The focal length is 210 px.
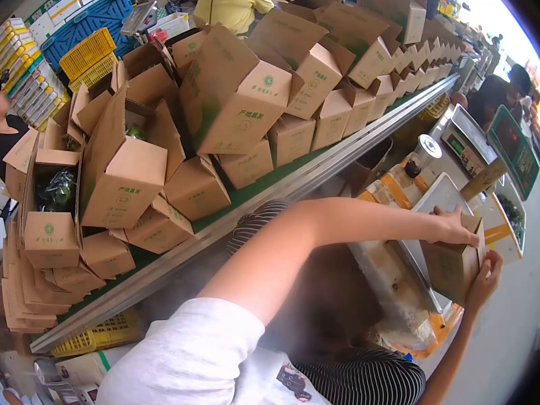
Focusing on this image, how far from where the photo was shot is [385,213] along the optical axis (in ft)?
0.78

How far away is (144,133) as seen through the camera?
304mm

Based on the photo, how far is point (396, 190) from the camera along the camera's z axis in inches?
21.64

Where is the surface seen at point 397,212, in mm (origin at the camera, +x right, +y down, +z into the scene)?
(169, 13, 238)

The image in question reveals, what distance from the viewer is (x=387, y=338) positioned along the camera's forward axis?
1.718ft

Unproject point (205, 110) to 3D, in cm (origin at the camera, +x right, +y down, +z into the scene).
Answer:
(-8.9, -13.2, 26.8)

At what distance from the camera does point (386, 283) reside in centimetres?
45.6

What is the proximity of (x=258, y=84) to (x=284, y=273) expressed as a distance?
228 mm

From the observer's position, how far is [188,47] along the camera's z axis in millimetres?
288

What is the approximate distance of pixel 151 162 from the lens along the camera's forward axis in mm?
233

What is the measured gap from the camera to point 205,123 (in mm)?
272

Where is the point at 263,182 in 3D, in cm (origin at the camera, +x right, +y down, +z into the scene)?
(-1.5, -4.6, 48.6)

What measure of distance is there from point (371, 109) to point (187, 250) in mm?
570

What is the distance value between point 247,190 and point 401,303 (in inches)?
19.64

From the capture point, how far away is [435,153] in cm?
44.2

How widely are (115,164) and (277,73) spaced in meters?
0.23
